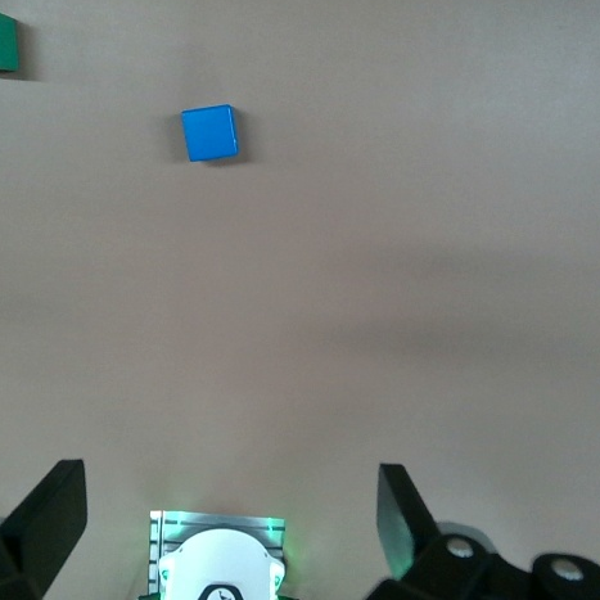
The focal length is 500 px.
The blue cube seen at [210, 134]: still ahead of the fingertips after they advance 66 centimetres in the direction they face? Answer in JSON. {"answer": false}
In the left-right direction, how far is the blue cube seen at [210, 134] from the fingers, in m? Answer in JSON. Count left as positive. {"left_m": 0.046}
